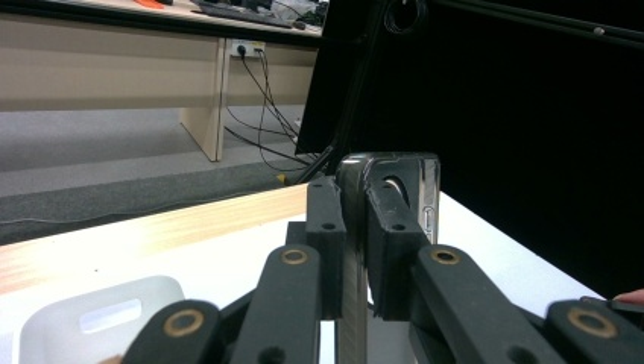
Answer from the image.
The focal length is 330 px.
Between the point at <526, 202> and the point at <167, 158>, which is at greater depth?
point at <167, 158>
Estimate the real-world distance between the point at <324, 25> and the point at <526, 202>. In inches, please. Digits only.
39.8
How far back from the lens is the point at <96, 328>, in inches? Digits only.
9.8
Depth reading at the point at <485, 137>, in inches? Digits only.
45.2
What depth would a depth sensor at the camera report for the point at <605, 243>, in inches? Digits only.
36.4
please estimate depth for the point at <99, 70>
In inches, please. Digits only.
52.3
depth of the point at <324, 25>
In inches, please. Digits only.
53.2
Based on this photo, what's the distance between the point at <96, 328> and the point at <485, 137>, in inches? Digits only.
47.1
